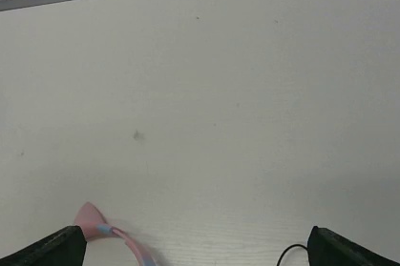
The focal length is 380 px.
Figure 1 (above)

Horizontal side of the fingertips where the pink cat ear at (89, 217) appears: left
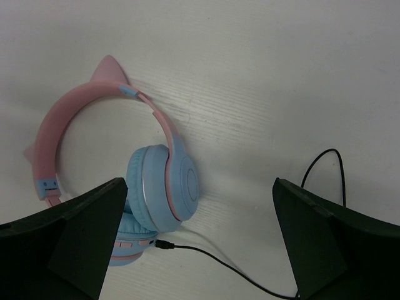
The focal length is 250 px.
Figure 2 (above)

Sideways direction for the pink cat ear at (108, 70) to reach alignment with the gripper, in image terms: right.
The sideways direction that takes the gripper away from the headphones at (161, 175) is right.
